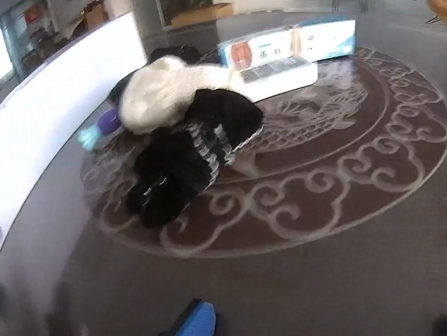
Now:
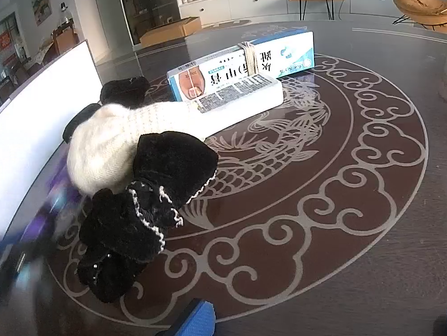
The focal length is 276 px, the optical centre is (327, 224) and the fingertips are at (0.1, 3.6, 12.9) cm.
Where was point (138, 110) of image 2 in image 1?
[193, 68]
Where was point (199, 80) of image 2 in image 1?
[247, 54]
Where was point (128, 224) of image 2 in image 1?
[187, 152]
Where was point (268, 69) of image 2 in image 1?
[312, 50]
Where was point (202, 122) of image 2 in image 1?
[247, 90]
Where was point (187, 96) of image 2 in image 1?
[236, 67]
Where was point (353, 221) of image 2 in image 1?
[385, 179]
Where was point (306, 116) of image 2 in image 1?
[345, 94]
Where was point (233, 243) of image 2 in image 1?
[277, 188]
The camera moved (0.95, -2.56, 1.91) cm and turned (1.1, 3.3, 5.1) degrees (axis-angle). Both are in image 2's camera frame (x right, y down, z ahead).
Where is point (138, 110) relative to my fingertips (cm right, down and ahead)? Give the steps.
Match in image 1: (193, 68)
Lens distortion: too large to triangulate
Depth ≈ 15.0 cm
Right of the camera ≈ -13.5 cm
Down from the camera ≈ -8.1 cm
From the fingertips = (right, down, depth) − fingertips = (-13.5, -8.1, 15.0) − (0.1, 3.6, 12.9) = (-13.6, -11.7, 2.1) cm
Is that point where the fingertips would close? no
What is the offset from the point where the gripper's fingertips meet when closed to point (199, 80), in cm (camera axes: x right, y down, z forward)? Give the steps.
Match in image 1: (247, 54)
Lens distortion: too large to triangulate
Depth ≈ 20.5 cm
Right of the camera ≈ -11.5 cm
Down from the camera ≈ -12.9 cm
From the fingertips = (right, down, depth) − fingertips = (-11.5, -12.9, 20.5) − (0.1, 3.6, 12.9) = (-11.6, -16.5, 7.6) cm
Is that point where the fingertips would close? no
